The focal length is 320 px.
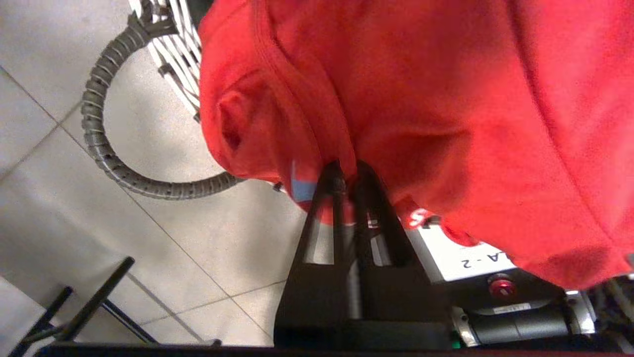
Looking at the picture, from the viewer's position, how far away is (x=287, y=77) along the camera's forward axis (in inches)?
5.72

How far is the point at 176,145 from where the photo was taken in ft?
2.272

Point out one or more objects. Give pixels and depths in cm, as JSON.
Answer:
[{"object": "red cloth", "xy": [421, 99], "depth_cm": 12.9}, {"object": "laundry basket", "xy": [168, 54], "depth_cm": 22.2}]

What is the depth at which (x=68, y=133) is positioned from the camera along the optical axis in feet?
2.432

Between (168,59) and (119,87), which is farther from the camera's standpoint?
(119,87)

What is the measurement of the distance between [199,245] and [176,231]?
6.8 cm

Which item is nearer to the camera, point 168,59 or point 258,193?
point 168,59

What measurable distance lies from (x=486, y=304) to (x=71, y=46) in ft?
2.743

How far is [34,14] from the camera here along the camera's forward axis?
60.9 cm

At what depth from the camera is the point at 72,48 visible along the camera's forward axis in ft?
2.049

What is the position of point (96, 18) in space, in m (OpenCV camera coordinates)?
(-0.396, -0.295, 0.582)

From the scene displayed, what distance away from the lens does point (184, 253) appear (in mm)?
877

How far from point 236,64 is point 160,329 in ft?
4.037

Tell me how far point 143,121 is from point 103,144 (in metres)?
0.550

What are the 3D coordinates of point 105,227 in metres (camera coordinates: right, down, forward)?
(-0.571, 0.129, 0.874)

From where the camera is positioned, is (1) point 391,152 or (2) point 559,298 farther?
(2) point 559,298

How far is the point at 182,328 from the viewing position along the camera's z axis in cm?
109.1

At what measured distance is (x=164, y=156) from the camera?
71.6cm
